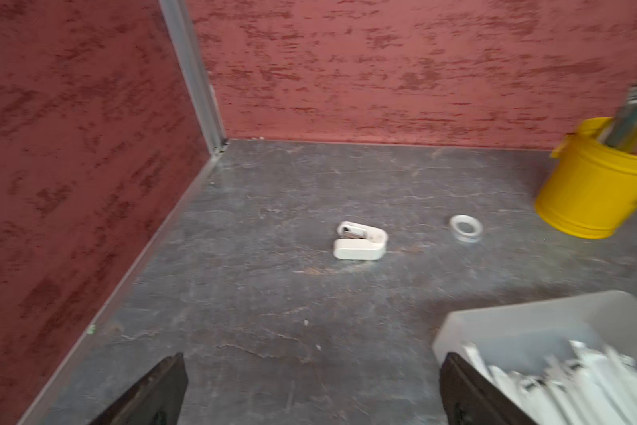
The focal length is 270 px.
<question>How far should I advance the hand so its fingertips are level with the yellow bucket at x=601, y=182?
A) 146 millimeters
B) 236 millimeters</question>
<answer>B) 236 millimeters</answer>
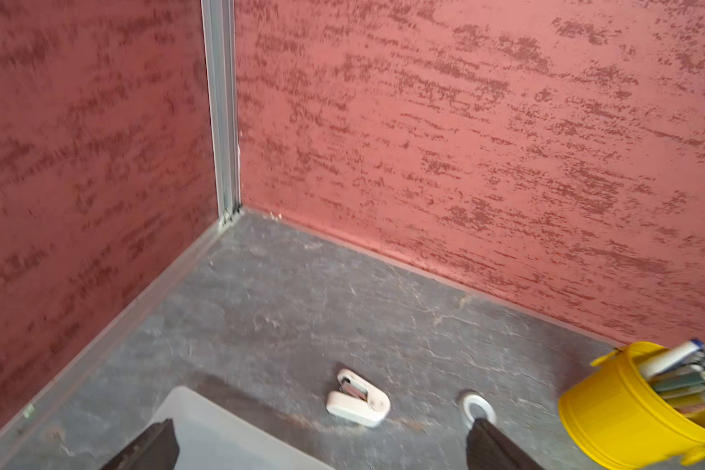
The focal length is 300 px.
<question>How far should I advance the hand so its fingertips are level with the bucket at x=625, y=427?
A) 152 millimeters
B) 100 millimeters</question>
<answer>A) 152 millimeters</answer>
